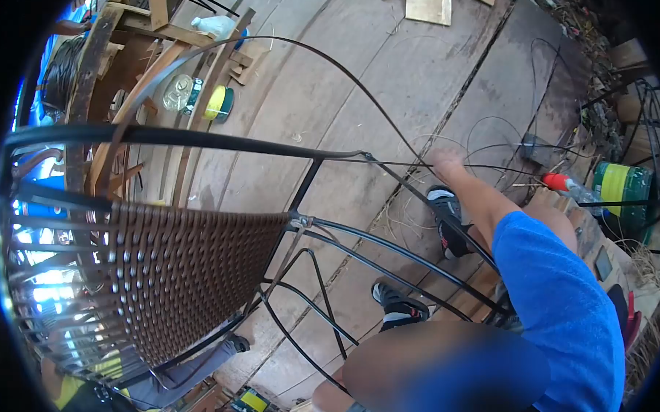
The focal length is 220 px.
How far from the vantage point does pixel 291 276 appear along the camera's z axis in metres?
0.89

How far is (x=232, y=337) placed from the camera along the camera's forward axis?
1.14 metres

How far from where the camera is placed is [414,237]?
0.71 meters

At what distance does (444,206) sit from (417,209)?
0.10 meters

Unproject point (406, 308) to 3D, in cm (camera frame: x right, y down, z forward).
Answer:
(25.1, 33.8, 65.2)

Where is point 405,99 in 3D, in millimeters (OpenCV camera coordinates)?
(243, -353, 644)

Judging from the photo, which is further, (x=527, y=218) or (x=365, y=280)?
(x=365, y=280)

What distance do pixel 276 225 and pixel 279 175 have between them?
0.56 meters

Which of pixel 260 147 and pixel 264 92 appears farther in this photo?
pixel 264 92

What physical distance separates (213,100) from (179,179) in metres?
0.36

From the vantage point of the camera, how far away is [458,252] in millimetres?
563

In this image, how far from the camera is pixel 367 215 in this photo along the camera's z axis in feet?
2.49

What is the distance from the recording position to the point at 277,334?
104.4cm

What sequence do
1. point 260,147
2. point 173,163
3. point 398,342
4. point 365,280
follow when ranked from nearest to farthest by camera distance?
1. point 260,147
2. point 398,342
3. point 365,280
4. point 173,163

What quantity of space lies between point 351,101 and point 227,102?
52.5 cm

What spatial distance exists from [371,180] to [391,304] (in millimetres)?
433

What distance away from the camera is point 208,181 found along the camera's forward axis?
98.2 centimetres

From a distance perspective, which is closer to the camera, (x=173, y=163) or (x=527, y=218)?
(x=527, y=218)

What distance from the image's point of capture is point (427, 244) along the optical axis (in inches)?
27.71

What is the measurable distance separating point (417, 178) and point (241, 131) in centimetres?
73.1

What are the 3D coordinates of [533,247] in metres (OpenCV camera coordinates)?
(0.220, 0.042, 0.165)

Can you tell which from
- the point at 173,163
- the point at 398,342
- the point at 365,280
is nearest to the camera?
the point at 398,342

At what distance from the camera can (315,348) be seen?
0.97 m
